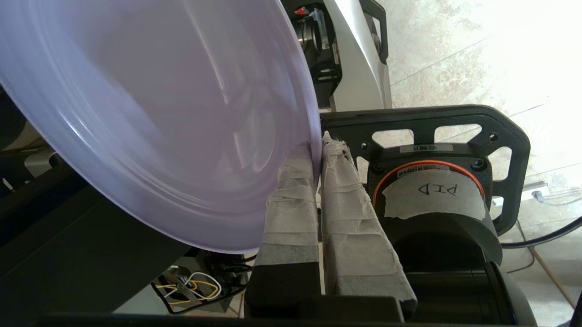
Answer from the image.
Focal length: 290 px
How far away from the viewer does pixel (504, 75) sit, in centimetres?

93.7 centimetres

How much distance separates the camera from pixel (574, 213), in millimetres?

1229 millimetres

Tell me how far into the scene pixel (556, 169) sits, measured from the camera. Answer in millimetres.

1117 millimetres

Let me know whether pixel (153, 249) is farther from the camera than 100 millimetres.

yes

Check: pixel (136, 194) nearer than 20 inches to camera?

yes

